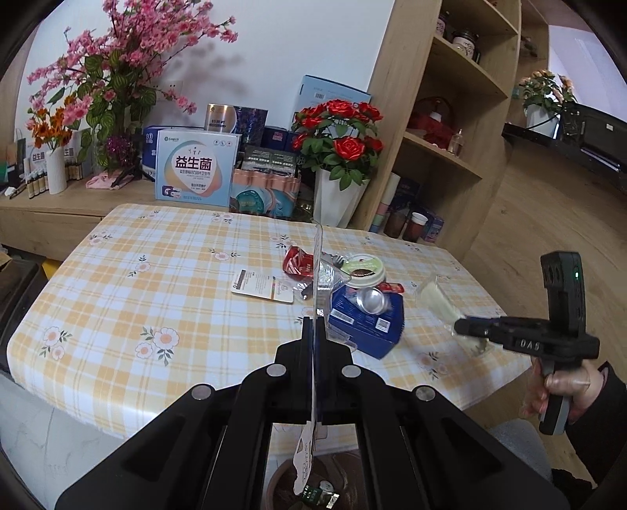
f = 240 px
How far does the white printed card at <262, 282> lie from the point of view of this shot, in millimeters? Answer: 430
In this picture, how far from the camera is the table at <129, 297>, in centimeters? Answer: 31.7
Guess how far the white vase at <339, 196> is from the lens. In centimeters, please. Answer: 72.9
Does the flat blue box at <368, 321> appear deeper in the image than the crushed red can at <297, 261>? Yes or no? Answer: No.
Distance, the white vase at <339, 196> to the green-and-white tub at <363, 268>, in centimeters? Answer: 35.7
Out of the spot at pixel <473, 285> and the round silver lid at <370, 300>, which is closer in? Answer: round silver lid at <370, 300>
